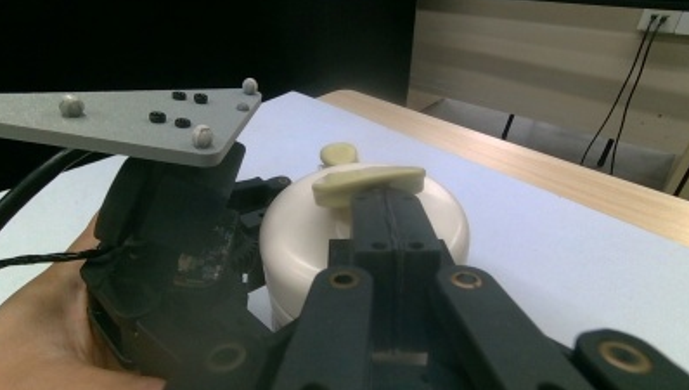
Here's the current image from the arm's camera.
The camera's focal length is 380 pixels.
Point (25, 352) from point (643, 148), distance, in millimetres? Approx. 1512 mm.
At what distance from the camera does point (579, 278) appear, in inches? Approx. 9.9 in.
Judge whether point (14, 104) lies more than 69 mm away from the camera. Yes.
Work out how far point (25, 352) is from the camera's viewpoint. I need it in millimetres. Approx. 117 mm.
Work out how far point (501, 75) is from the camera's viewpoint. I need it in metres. Approx. 1.368 m.
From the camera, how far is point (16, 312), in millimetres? Approx. 109 mm.
